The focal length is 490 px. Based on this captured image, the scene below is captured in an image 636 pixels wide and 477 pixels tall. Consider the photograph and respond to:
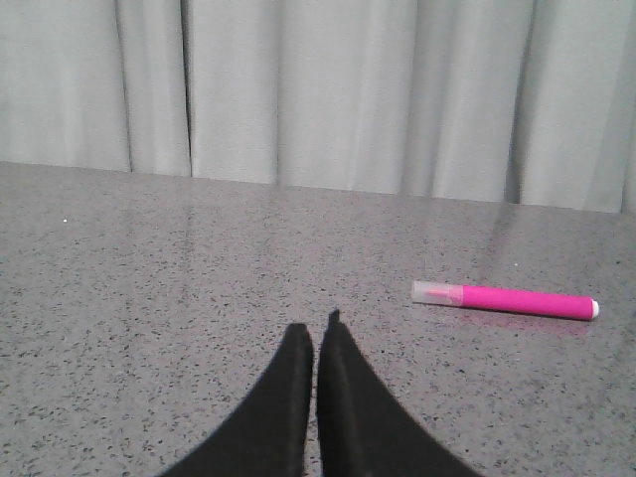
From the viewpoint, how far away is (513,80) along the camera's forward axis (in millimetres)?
596

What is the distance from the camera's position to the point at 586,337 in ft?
1.092

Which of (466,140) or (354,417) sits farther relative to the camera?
(466,140)

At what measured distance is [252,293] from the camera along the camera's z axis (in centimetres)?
34.8

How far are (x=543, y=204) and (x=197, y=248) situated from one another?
1.487 feet

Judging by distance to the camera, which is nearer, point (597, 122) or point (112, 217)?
point (112, 217)

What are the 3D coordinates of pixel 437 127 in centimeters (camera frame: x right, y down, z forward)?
(14.9, -11.4, 61.4)

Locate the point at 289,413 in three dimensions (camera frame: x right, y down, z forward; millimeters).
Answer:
(-4, 30, 75)

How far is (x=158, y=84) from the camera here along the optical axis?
575 millimetres

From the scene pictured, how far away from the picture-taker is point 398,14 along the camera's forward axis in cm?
54.8

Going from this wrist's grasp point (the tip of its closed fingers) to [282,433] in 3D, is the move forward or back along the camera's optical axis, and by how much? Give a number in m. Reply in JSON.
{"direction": "back", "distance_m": 0.046}

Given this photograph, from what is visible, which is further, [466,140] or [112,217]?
[466,140]

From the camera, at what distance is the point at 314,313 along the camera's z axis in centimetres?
32.9

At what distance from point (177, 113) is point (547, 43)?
0.445 metres

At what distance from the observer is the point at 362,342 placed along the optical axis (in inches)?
11.94

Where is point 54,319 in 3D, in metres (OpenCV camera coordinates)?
(-0.160, 0.061, 0.299)

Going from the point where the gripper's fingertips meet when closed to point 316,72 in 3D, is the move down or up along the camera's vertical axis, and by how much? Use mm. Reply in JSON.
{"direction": "up", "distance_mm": 212}

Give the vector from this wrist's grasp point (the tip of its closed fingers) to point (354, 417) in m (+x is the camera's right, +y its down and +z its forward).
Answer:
(0.006, -0.003, -0.041)

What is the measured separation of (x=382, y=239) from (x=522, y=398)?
0.223 m

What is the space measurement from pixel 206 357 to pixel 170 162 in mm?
379

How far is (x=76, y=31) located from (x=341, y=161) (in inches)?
13.25

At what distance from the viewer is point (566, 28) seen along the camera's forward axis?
1.857 feet

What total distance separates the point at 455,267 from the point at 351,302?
122 mm

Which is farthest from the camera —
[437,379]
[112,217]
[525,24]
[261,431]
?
[525,24]

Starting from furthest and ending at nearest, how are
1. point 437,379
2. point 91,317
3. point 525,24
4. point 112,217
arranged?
point 525,24, point 112,217, point 91,317, point 437,379

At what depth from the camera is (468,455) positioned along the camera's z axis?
0.225 m

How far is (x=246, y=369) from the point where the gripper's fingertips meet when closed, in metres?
0.165
